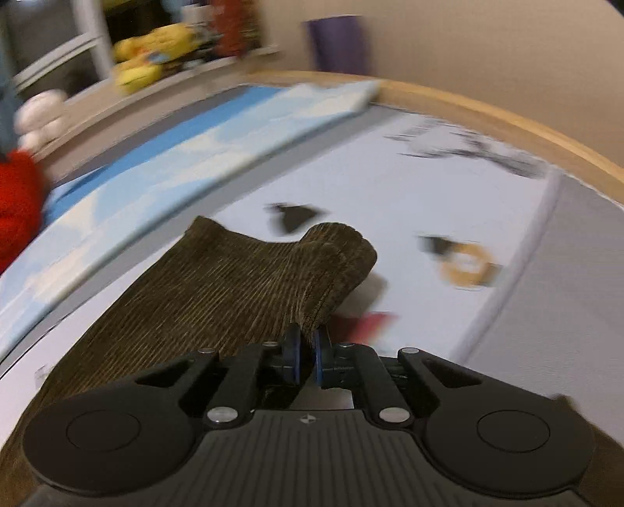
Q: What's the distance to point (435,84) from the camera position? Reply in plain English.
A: The depth is 0.753 m.
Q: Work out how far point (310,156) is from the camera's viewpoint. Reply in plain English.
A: Roughly 0.418 m from the viewpoint.
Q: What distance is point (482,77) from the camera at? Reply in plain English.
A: Maybe 0.609 m.
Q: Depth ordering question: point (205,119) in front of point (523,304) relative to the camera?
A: no
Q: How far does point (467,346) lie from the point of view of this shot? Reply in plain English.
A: It's roughly 0.186 m from the lens.
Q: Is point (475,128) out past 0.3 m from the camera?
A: yes
